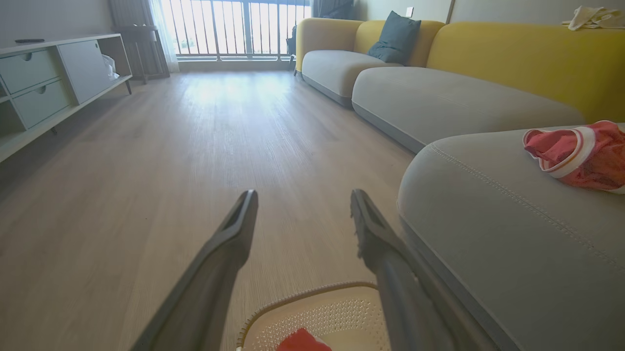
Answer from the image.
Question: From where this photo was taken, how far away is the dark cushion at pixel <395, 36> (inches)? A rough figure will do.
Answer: 71 inches or so.

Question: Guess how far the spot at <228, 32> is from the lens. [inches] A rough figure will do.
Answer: It's 118 inches away.

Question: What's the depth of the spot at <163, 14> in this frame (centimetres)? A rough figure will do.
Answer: It's about 260 centimetres away.

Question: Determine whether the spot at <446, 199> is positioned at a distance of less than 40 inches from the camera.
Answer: Yes

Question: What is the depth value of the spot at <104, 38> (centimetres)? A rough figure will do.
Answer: Close to 155 centimetres.

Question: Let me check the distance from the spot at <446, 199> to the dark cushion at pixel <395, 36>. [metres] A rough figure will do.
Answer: Approximately 1.71 metres.

